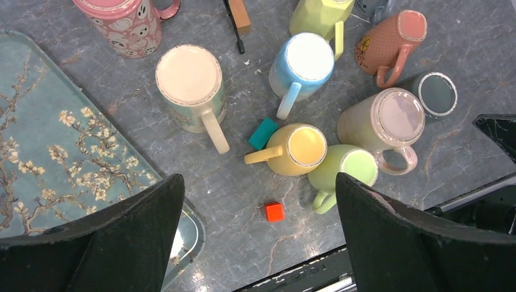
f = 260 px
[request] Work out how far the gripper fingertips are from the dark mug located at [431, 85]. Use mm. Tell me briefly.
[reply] Around 389 mm, I'd say.
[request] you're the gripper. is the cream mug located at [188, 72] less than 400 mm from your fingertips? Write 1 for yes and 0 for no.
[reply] 1
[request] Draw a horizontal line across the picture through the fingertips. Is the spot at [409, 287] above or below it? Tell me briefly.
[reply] The spot at [409, 287] appears below the fingertips in the picture.
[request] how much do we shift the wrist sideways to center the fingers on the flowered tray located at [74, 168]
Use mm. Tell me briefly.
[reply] It comes to 276 mm left.
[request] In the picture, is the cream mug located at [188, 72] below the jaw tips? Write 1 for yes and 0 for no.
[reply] 0.
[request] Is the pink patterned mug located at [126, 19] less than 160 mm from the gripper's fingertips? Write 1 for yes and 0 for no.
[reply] 0
